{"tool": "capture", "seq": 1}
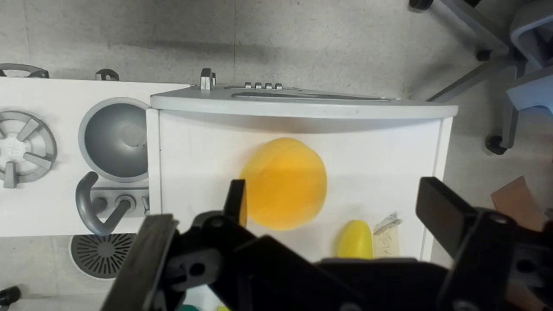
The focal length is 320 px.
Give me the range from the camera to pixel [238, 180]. 6.0 inches
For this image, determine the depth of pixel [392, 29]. 42.6 inches
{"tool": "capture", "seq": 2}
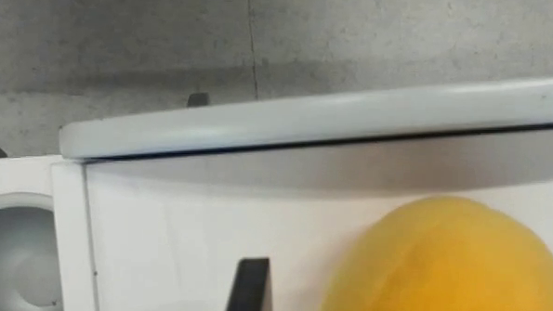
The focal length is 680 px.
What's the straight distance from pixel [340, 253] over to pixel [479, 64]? 35.7 inches
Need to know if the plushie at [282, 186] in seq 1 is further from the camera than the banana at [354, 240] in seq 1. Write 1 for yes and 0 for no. 0
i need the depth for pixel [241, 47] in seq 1 39.9 inches
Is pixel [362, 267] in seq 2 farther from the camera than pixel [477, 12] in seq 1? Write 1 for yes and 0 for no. 0
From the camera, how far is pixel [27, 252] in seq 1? 42.8 inches
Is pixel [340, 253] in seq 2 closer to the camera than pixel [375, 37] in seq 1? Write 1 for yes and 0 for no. 1
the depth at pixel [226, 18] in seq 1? 39.0 inches
